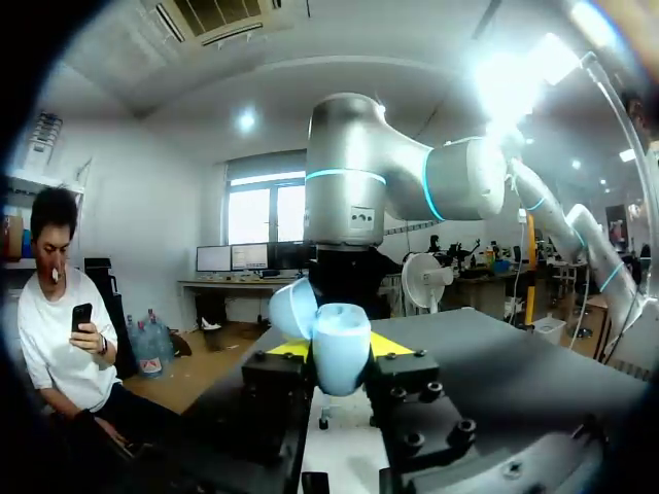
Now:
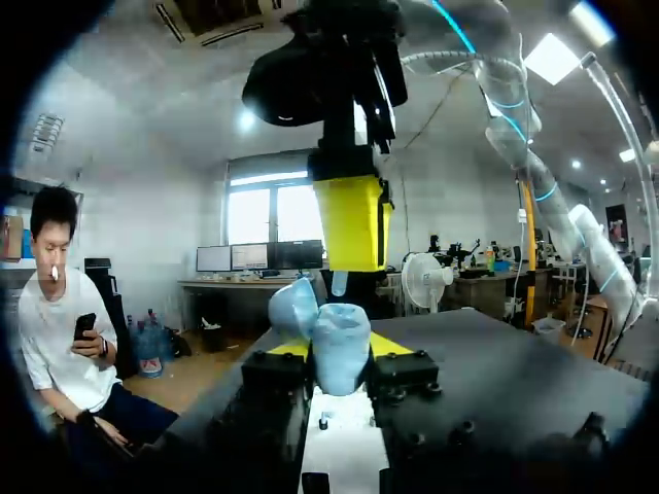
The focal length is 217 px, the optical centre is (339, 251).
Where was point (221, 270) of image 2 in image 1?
[222, 270]
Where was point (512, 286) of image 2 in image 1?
[512, 286]
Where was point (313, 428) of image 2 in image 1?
[313, 428]
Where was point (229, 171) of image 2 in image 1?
[228, 171]
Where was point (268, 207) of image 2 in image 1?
[268, 207]
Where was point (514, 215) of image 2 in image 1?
[514, 215]
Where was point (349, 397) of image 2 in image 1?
[349, 397]
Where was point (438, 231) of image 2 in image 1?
[438, 231]
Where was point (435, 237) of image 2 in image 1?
[435, 237]
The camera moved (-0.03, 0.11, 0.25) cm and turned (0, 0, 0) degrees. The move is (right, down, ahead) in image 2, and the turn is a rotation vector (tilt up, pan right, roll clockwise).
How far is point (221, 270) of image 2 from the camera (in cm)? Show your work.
Same point in image 1: (222, 270)
Lens distortion: too large to triangulate
Estimated depth ≈ 249.5 cm
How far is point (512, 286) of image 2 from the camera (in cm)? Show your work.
Same point in image 1: (512, 286)
Lens distortion: too large to triangulate
Estimated depth ≈ 132.3 cm
